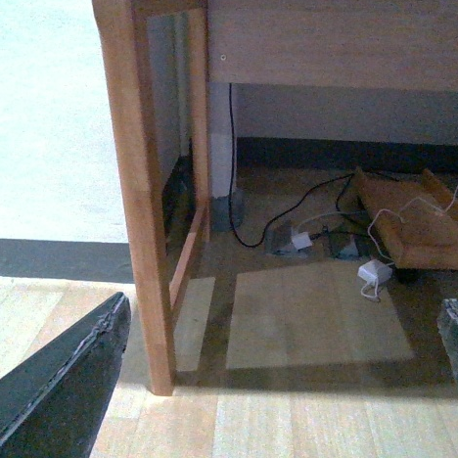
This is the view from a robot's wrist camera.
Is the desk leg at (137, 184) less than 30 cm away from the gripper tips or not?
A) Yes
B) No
B) No
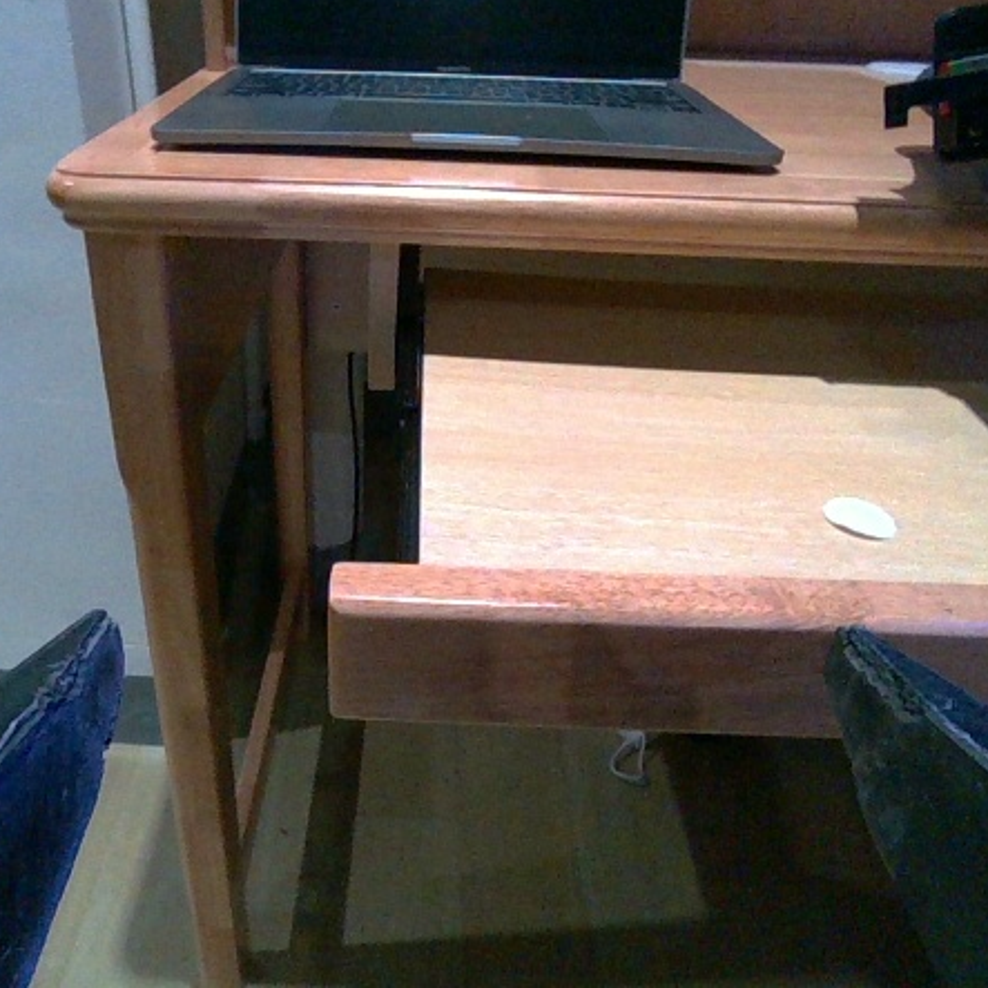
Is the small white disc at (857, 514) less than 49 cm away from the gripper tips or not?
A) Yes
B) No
A) Yes
